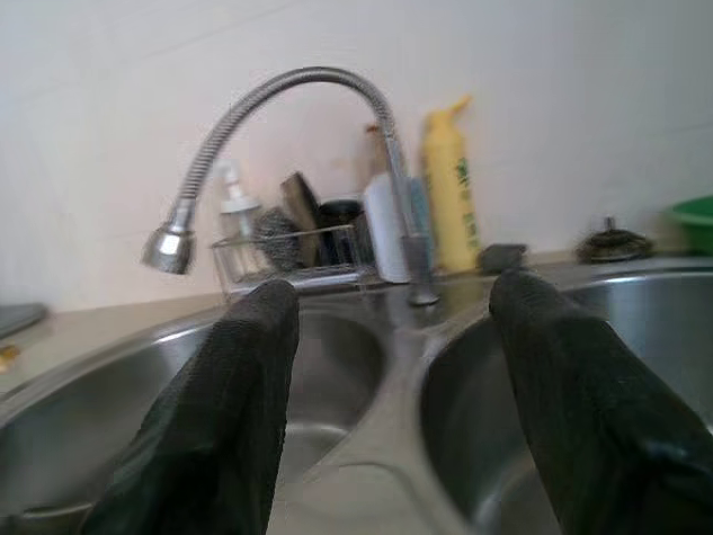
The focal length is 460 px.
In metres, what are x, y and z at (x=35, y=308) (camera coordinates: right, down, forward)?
(-0.559, 0.071, 0.794)

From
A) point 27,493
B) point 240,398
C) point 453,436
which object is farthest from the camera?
point 27,493

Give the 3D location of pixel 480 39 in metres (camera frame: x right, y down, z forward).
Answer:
(0.132, -0.243, 0.482)

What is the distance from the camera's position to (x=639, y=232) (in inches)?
19.28

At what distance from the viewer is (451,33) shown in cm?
48.8

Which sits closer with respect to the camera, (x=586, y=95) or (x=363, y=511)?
(x=363, y=511)

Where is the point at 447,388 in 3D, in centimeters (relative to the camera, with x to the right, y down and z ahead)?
(7.1, 9.4, 35.8)

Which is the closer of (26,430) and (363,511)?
(363,511)

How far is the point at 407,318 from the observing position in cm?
44.4

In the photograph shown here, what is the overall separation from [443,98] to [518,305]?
467mm

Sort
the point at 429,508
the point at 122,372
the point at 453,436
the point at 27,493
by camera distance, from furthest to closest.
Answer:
the point at 122,372 > the point at 27,493 > the point at 453,436 > the point at 429,508

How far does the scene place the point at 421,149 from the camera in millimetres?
522

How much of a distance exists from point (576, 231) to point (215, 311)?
44.2cm

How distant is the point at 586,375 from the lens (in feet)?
0.20

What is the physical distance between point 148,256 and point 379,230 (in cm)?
24.2

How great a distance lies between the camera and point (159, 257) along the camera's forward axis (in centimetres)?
37.8

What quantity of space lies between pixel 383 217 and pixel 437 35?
206 millimetres

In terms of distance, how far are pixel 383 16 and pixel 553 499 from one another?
1.750 ft

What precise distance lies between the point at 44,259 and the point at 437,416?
77.5cm

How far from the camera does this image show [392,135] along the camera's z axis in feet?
1.41

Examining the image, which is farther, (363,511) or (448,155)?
(448,155)

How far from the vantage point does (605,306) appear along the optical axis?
418 millimetres

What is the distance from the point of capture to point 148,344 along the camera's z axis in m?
0.54
